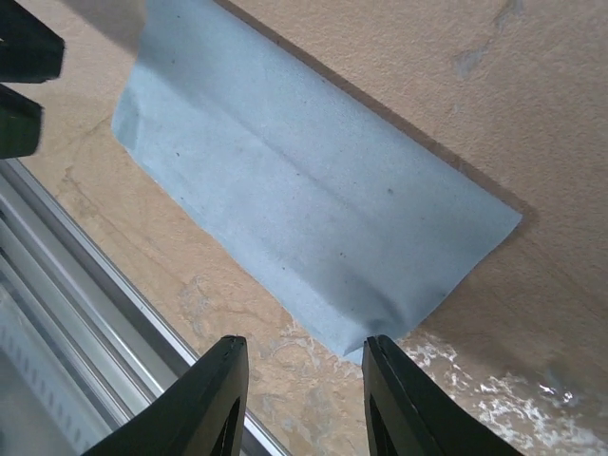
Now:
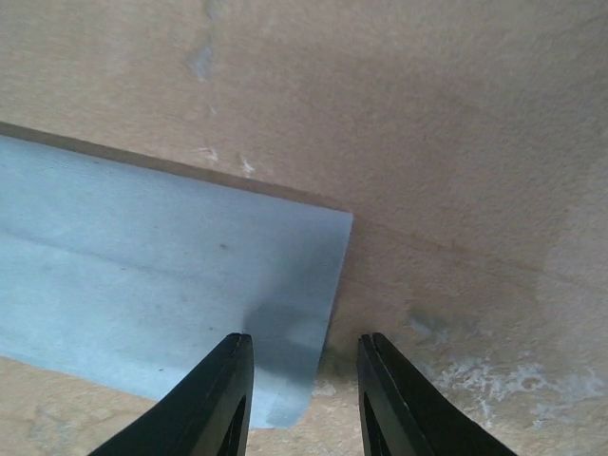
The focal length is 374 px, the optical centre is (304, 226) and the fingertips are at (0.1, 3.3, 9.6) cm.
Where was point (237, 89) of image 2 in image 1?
[489, 98]
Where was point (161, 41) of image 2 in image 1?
[440, 33]
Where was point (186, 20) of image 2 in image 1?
[473, 22]
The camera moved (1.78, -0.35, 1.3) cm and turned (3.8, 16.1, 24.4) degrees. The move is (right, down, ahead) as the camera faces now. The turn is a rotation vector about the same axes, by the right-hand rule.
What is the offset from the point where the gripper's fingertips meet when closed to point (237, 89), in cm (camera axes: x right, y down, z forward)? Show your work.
Same point in image 1: (489, 98)
Lens distortion: small
With the camera's turn undone = (489, 98) rotated by (-3.8, -16.1, -24.4) degrees = (316, 95)
Parallax in x = 316 - 237 = 79 px
Pixels from centre = 316 - 304 = 12 px
Depth = (focal length * move right - pixels from centre * move ahead) / parallax = (374 * 1.78 - 12 * 1.3) / 79 = (665.72 - 15.6) / 79 = 650.12 / 79 = 8.2 cm
Right of the camera = (x - centre x) * depth / focal length = (237 - 304) * 8.2 / 374 = -1.5 cm
Down from the camera = (y - centre y) * depth / focal length = (89 - 226) * 8.2 / 374 = -3.0 cm
From the fingertips = (right, down, depth) - fingertips = (-1.5, -3.0, 8.2) - (0.1, 3.3, 9.6) = (-1.6, -6.3, -1.4) cm
Between the fingers? no
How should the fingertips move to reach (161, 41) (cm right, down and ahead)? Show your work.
Same point in image 1: (440, 33)
Lens distortion: small
With the camera's turn undone = (440, 33) rotated by (-3.8, -16.1, -24.4) degrees = (250, 53)
Parallax in x = 250 - 161 = 89 px
Pixels from centre = 250 - 304 = -54 px
Depth = (focal length * move right - pixels from centre * move ahead) / parallax = (374 * 1.78 - (-54) * 1.3) / 89 = (665.72 - (-70.2)) / 89 = 735.92 / 89 = 8.3 cm
Right of the camera = (x - centre x) * depth / focal length = (161 - 304) * 8.3 / 374 = -3.2 cm
Down from the camera = (y - centre y) * depth / focal length = (41 - 226) * 8.3 / 374 = -4.1 cm
From the fingertips = (right, down, depth) - fingertips = (-3.2, -4.1, 8.3) - (0.1, 3.3, 9.6) = (-3.3, -7.4, -1.3) cm
Between the fingers? no
